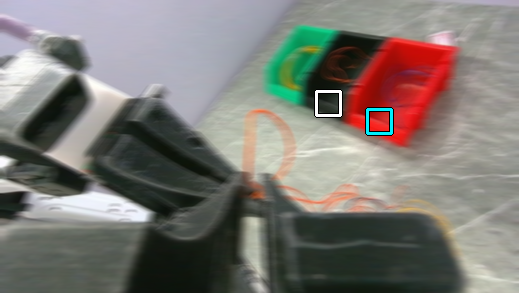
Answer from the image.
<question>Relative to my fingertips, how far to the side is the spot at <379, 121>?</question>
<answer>right: 214 mm</answer>
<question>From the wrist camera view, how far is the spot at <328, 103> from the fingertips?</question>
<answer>444 mm</answer>
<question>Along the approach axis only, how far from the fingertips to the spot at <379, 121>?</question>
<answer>263 mm</answer>
